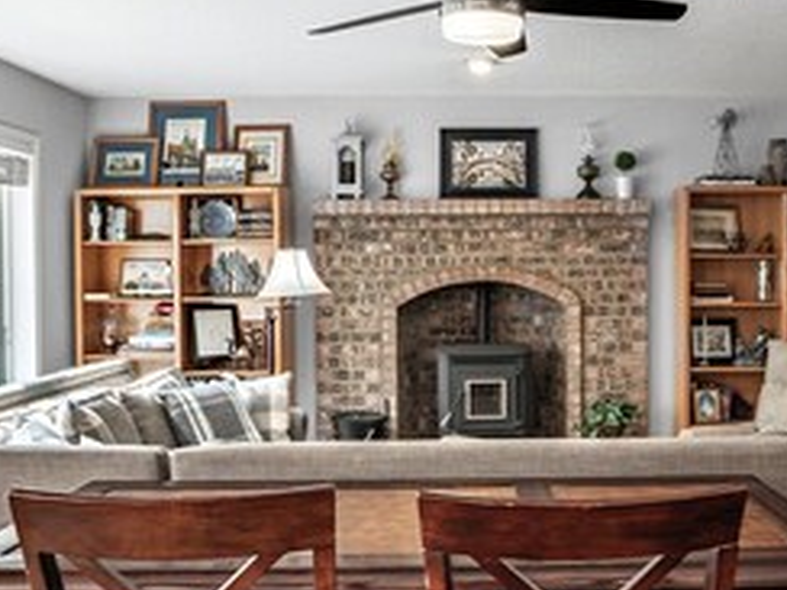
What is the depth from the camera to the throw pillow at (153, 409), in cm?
389.3
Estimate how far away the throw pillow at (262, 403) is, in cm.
464.5
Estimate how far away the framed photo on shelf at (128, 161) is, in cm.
594.1
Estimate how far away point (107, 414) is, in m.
3.64
